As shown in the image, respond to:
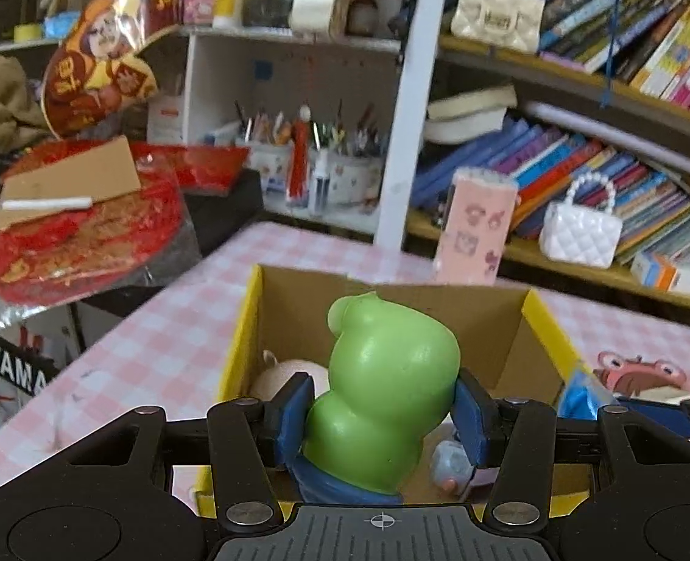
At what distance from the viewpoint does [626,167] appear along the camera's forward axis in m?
0.61

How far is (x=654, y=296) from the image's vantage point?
0.61 m

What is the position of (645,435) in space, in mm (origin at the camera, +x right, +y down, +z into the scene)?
(63, 34, 77)

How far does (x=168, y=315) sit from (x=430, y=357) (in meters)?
0.41

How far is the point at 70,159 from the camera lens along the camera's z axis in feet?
2.26

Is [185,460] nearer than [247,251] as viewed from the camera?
Yes

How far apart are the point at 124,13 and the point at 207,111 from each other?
10.24 inches

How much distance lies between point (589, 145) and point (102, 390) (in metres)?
0.73

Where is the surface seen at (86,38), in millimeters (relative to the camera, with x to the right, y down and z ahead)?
(-479, -428, 642)

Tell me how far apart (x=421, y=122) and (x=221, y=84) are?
0.45m

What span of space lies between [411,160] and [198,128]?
430 mm

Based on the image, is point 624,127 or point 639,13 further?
point 624,127

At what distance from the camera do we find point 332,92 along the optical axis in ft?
2.96

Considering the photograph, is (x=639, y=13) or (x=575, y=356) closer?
(x=575, y=356)

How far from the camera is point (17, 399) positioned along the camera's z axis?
888 mm

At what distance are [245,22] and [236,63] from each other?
0.15 metres

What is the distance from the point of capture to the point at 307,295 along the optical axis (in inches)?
14.45

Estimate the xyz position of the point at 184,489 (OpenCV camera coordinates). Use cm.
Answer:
(-11.7, 14.9, 28.9)

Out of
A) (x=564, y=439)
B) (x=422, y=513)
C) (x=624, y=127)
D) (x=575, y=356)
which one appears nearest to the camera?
(x=422, y=513)

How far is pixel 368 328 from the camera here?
0.13 m

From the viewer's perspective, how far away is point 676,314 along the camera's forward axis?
24.63 inches

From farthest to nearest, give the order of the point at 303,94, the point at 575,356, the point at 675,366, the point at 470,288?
1. the point at 303,94
2. the point at 675,366
3. the point at 470,288
4. the point at 575,356

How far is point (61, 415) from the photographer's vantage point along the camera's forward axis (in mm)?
321
